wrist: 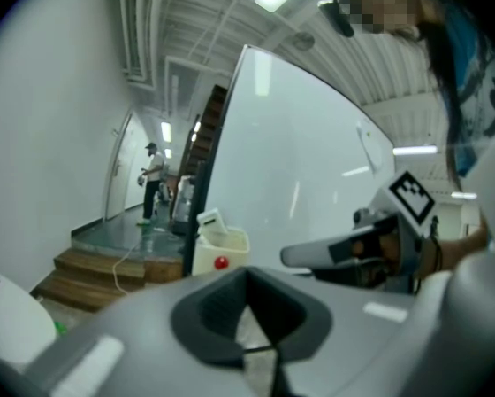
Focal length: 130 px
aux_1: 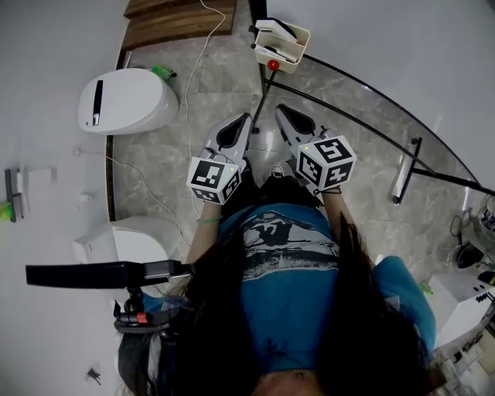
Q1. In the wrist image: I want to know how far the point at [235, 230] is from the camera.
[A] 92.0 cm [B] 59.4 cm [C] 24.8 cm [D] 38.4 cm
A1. [D]

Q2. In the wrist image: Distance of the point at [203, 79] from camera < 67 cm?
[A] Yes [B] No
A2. [B]

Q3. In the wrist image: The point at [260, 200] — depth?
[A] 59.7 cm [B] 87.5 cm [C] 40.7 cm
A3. [C]

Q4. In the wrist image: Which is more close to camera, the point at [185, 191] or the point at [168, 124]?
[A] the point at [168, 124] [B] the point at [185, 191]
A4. [B]

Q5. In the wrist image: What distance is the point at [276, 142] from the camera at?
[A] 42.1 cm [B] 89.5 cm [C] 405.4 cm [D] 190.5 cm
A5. [A]

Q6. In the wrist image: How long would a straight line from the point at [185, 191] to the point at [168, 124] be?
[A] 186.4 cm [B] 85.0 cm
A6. [A]

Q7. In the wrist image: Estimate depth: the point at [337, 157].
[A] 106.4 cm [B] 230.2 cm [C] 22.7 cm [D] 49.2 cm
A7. [D]

